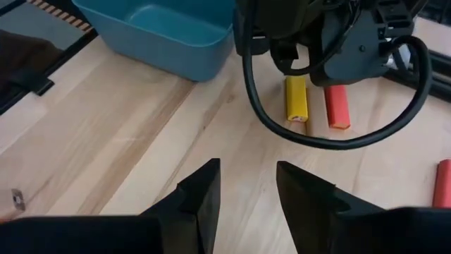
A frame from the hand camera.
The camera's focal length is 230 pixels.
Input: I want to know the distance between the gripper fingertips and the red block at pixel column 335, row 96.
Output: I estimate 0.252 meters.
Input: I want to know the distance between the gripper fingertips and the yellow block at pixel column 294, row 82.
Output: I estimate 0.241 meters.
